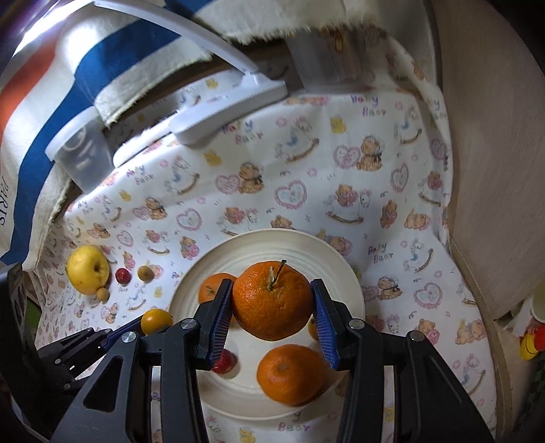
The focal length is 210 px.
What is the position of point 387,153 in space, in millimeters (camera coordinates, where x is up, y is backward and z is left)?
(81, -186, -121)

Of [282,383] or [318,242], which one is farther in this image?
[318,242]

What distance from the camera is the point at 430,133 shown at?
17.2cm

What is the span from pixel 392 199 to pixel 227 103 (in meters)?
0.202

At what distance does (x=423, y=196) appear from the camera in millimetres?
214

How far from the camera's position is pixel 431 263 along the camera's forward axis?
195 millimetres

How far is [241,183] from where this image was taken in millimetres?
224

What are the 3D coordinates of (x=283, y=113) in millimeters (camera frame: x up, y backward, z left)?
(111, -178, -11)

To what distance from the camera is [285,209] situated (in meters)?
0.239

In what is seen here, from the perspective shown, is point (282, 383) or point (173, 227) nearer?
point (282, 383)

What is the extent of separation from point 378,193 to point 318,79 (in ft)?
0.454

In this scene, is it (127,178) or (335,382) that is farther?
(127,178)

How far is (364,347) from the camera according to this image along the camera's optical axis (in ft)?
0.201

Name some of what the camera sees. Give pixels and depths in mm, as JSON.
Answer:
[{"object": "stemmed orange", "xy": [271, 300], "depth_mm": 96}]

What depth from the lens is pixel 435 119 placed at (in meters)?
0.142

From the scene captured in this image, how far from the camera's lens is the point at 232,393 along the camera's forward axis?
0.142 m

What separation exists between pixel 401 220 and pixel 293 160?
0.152 metres

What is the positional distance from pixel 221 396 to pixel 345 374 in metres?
0.107
